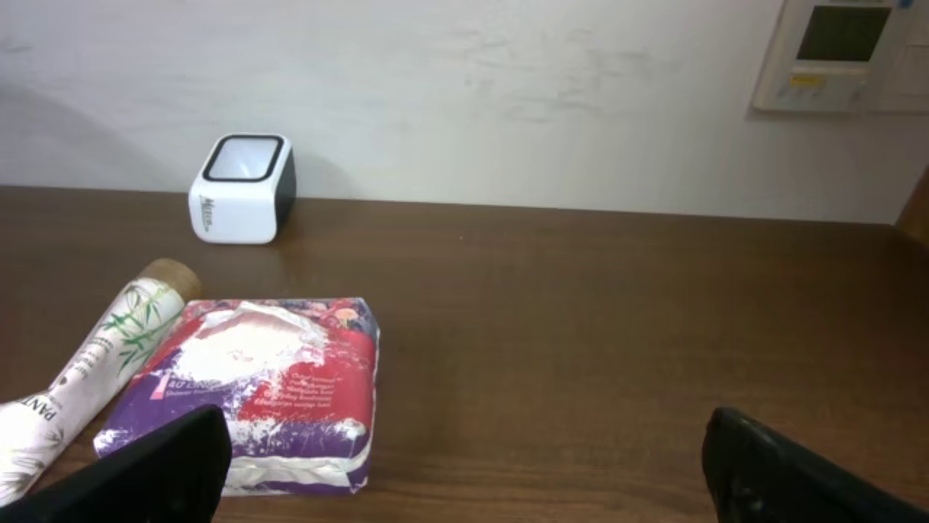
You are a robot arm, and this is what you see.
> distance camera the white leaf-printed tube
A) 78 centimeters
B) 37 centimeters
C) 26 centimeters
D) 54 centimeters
C) 26 centimeters
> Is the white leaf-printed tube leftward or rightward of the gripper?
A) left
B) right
A) left
